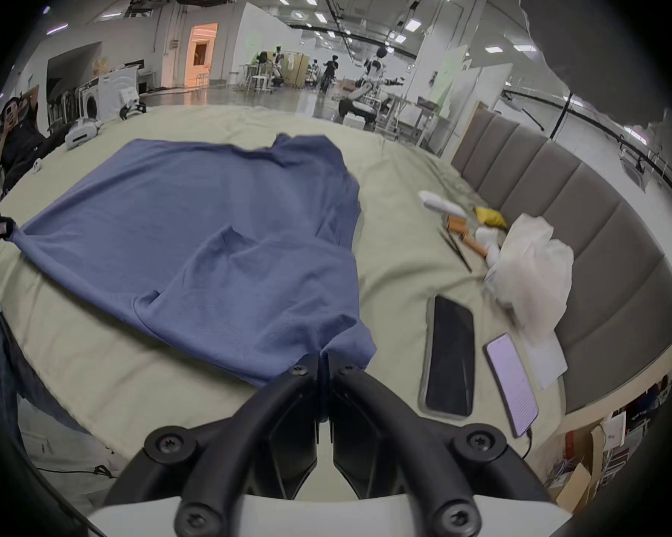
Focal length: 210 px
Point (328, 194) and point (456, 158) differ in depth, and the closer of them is point (328, 194).
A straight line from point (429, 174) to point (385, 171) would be 21.1 cm long.
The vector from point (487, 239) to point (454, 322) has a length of 29.6 cm.
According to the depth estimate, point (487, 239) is 42.9 cm from the camera.
